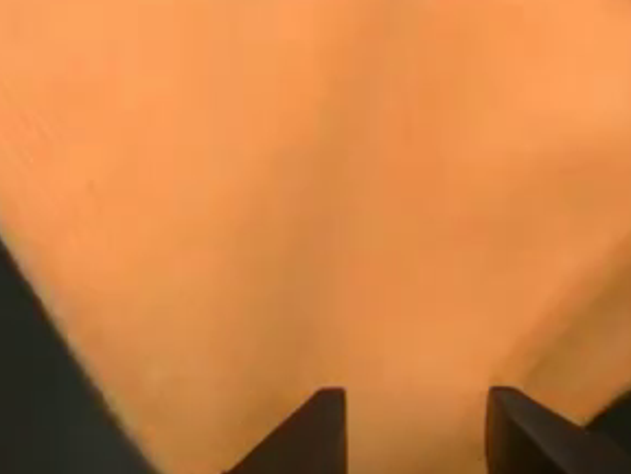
Question: Does pixel (537, 345) appear closer to the camera than pixel (178, 44) in this picture?
Answer: Yep

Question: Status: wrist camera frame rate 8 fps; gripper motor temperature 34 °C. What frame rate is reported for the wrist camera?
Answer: 8 fps

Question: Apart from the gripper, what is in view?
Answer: An orange, cloth-like item and a dark background

Question: Not the pixel distance, the real one: how far is pixel (150, 213) from the orange towel at pixel (303, 185)?
Answer: The distance separating pixel (150, 213) and the orange towel at pixel (303, 185) is roughly 0.03 meters.

Question: Could you estimate how far pixel (182, 167) is from the camera?
Answer: Along the camera's viewing axis, pixel (182, 167) is 0.14 meters out.

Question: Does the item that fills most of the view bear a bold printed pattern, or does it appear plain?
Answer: Plain, with soft shading

Question: Is the gap between the camera and the orange towel at pixel (303, 185) smaller than 0.07 meters?
Answer: Nope

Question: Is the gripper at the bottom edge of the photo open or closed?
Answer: The gripper is open.

